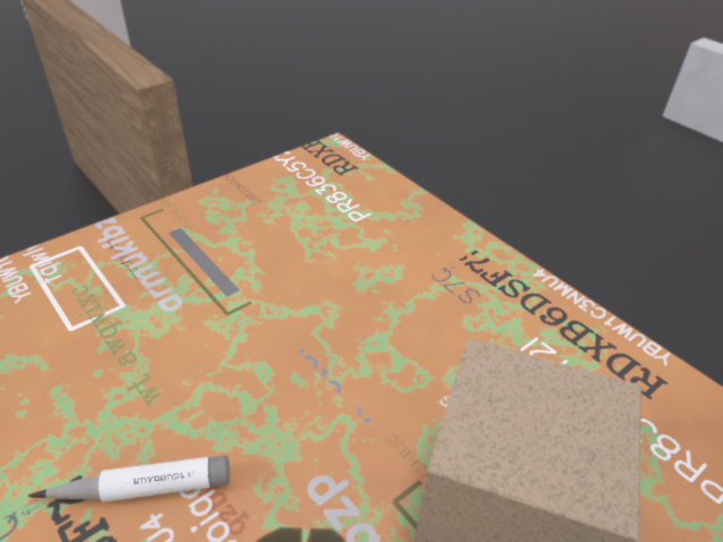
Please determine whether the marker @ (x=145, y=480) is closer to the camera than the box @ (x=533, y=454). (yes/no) No.
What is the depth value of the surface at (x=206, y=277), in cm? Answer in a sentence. Relative to the camera, the surface at (x=206, y=277) sits at a depth of 40.6 centimetres.
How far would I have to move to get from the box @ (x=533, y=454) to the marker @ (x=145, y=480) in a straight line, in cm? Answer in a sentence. The Euclidean distance from the box @ (x=533, y=454) to the marker @ (x=145, y=480) measures 17.6 centimetres.
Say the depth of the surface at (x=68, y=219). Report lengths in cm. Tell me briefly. The camera depth at the surface at (x=68, y=219) is 179.1 centimetres.
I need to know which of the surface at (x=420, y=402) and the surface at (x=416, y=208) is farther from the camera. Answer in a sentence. Measured from the camera, the farther of the surface at (x=420, y=402) and the surface at (x=416, y=208) is the surface at (x=416, y=208).
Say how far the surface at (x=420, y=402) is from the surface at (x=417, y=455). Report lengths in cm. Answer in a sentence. Between the surface at (x=420, y=402) and the surface at (x=417, y=455), the distance is 3.3 centimetres.
